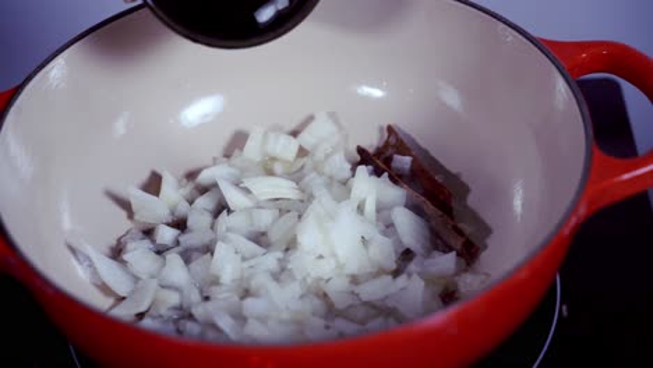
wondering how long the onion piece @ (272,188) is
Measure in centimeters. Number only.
2.6
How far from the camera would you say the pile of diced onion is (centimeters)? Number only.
45.9
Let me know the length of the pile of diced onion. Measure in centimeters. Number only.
15.8
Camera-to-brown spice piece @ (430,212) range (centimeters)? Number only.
46.7
